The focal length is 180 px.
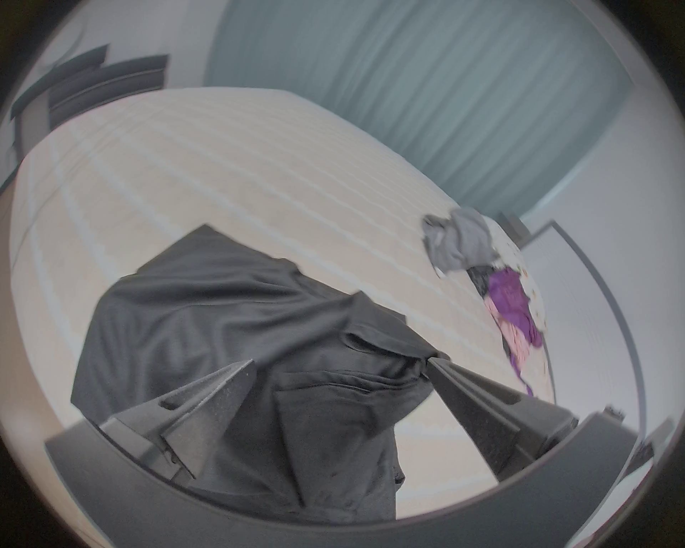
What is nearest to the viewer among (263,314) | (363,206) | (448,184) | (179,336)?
(179,336)

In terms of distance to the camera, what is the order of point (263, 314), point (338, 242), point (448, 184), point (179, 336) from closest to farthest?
point (179, 336) < point (263, 314) < point (338, 242) < point (448, 184)

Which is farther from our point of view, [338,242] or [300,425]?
[338,242]

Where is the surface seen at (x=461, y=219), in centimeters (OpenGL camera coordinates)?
(28.6, 13.1, -38.4)

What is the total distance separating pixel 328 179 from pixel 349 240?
16.8cm

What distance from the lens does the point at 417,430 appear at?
6.53 inches

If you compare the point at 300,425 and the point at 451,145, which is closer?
the point at 300,425

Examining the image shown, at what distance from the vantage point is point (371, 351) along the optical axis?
0.586 ft

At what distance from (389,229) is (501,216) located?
1600 mm

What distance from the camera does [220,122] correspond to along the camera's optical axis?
31.1cm

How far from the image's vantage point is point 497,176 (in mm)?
1043

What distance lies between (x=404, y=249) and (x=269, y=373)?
0.308 meters

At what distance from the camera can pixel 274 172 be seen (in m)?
0.288

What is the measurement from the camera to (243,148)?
0.288 m

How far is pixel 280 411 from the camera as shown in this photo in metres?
0.115

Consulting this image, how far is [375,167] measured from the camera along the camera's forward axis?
0.560m

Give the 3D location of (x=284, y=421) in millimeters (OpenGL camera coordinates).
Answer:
(-43, -110, -113)

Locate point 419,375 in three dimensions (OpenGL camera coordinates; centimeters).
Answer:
(8.4, -11.0, -17.7)

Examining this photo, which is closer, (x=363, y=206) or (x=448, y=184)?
(x=363, y=206)

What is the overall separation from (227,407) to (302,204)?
0.891 ft

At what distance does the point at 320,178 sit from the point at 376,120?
1224 mm

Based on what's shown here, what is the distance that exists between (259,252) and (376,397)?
189 millimetres

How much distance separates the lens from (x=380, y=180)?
502mm
